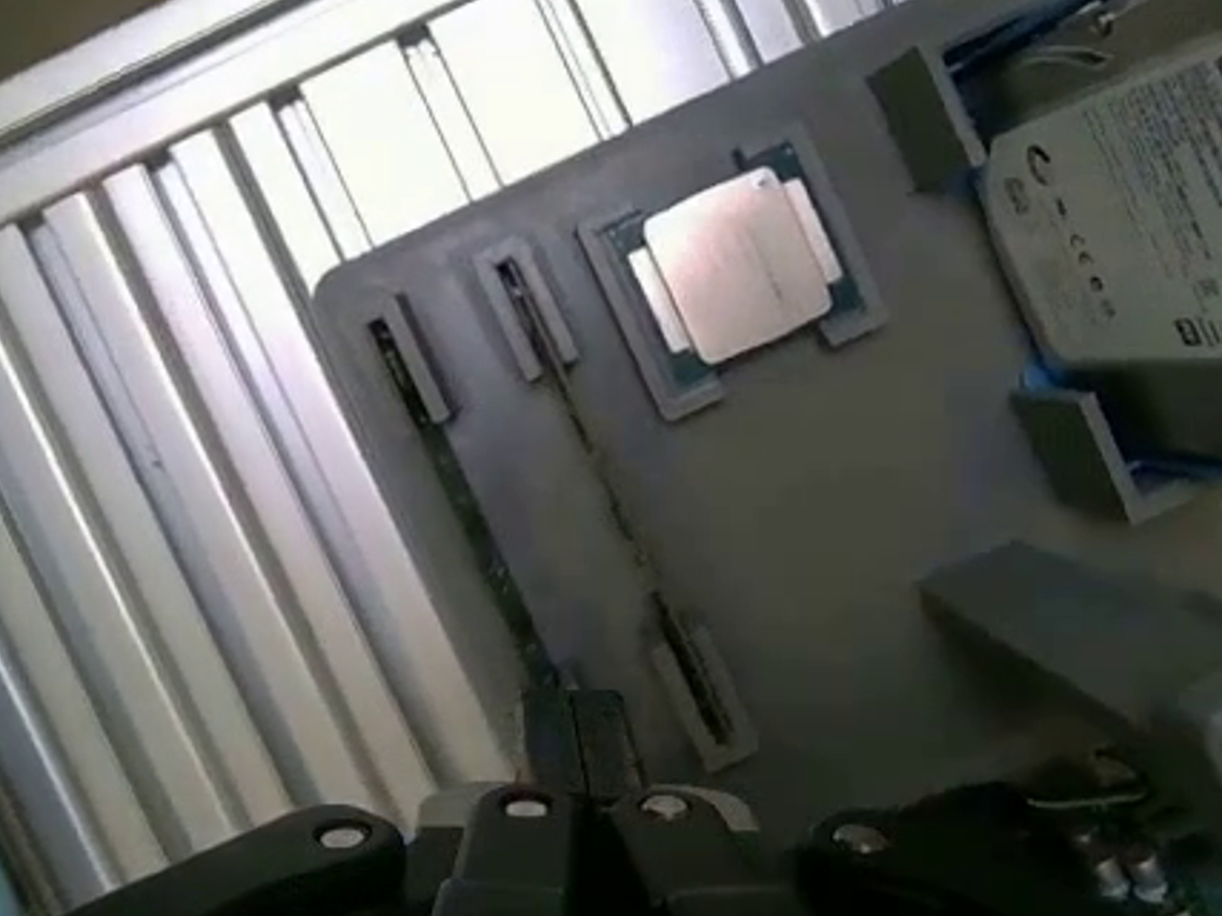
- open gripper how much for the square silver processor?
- About 1.9 inches
